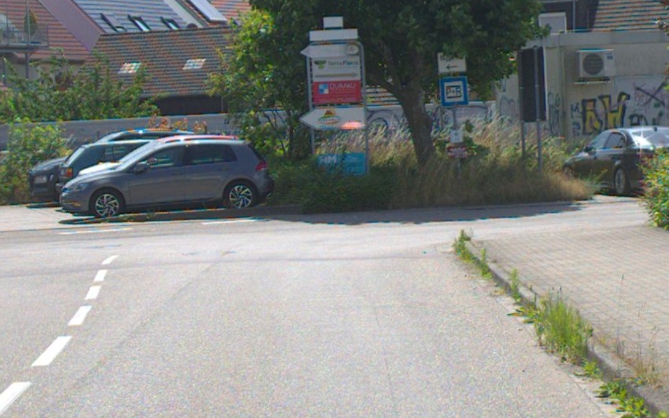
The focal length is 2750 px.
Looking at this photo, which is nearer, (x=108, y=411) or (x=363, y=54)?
(x=108, y=411)

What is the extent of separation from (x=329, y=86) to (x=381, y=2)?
2.36m

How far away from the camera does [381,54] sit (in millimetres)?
55770

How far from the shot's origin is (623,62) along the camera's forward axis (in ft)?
207

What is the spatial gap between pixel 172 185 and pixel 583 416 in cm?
3941

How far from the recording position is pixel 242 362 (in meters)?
19.0

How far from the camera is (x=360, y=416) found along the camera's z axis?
15.3 meters

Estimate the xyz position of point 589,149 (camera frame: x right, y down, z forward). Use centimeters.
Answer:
(528, -122, 5707)

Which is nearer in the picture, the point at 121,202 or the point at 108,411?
the point at 108,411

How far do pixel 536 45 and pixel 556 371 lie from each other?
128 feet

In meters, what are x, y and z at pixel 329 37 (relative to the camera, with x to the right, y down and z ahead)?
(-0.10, -3.55, 57.41)

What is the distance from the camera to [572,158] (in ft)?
186

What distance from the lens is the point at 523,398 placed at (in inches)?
632

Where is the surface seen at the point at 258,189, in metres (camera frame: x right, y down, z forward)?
(-1.50, -0.38, 54.24)

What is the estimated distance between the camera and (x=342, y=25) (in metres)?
55.7

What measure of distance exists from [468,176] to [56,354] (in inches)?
1406

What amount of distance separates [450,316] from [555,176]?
32686mm

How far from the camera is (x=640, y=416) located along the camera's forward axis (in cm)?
1479

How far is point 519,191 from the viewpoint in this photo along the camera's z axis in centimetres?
5550

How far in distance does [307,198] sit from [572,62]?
11809mm
